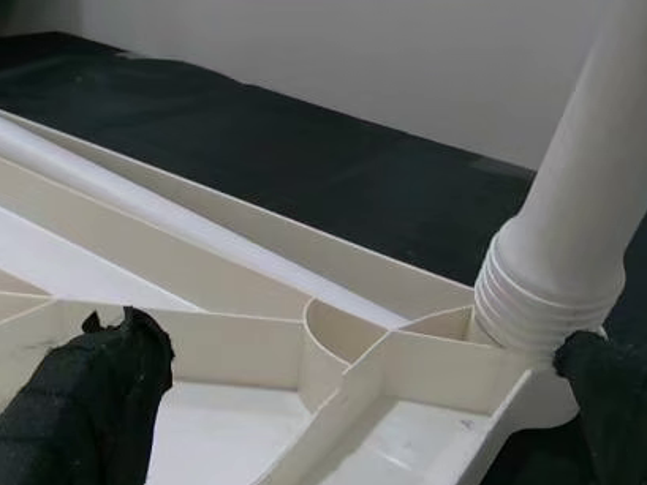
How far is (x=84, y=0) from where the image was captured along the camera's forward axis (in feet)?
2.962

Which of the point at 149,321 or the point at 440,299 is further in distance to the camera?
the point at 440,299

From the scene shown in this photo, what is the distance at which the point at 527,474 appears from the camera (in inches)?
10.09

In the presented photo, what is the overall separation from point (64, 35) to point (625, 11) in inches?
33.26

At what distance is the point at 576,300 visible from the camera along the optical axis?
26.0cm

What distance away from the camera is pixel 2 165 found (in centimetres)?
40.4

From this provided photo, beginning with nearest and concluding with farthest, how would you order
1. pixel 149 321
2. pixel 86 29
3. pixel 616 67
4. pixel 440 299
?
1. pixel 149 321
2. pixel 616 67
3. pixel 440 299
4. pixel 86 29

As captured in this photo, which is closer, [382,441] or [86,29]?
[382,441]

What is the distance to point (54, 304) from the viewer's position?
25.5 cm

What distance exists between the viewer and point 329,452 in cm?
25.2

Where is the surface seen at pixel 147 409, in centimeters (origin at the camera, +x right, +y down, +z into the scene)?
(-2.5, 2.4, 9.3)

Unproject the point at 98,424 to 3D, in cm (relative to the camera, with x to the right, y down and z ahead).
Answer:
(-2.6, 2.1, 7.4)

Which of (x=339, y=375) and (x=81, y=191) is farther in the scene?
(x=81, y=191)

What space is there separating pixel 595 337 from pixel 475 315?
19.4cm

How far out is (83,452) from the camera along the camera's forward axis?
0.229ft

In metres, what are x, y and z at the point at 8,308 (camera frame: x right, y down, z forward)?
(-0.129, 0.028, 0.266)

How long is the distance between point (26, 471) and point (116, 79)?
79.9 cm

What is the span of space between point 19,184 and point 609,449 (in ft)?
1.275

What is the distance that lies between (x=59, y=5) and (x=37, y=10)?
3.5 centimetres

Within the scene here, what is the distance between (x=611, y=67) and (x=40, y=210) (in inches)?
12.56

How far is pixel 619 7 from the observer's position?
215mm

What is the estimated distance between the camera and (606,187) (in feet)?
0.772

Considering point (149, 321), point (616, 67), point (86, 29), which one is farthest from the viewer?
point (86, 29)
